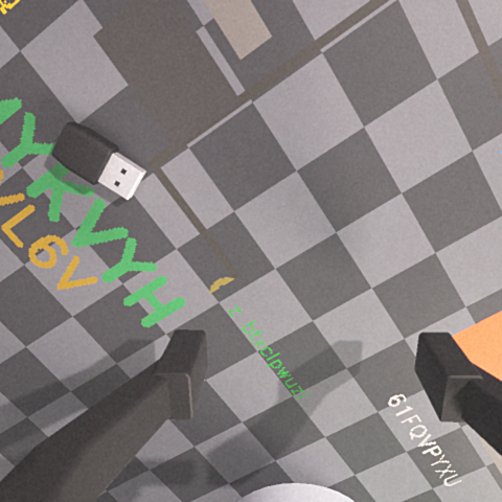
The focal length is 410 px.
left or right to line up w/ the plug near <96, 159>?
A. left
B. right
A. left
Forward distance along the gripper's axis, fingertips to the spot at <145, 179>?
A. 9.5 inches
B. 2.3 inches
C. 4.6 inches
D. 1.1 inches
D. 1.1 inches
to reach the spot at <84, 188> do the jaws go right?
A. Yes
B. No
B. No
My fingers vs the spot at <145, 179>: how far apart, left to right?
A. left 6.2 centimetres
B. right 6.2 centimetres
A. left 6.2 centimetres
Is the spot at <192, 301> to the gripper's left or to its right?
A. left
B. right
A. left
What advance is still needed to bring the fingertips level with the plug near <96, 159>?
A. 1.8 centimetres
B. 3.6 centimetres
A. 1.8 centimetres
